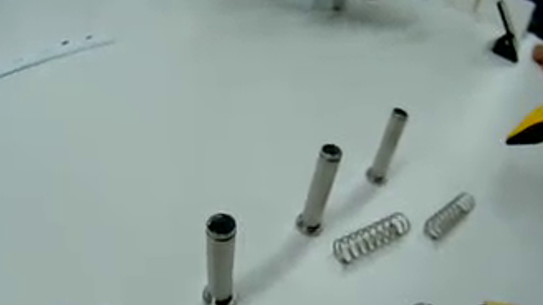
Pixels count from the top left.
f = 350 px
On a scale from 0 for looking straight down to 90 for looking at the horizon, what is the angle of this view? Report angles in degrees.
53
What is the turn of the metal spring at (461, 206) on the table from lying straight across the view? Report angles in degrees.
34
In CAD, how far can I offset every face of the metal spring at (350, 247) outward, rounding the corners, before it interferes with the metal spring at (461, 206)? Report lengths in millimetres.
13
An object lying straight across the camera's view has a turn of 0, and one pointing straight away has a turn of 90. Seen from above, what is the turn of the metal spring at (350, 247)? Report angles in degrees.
26
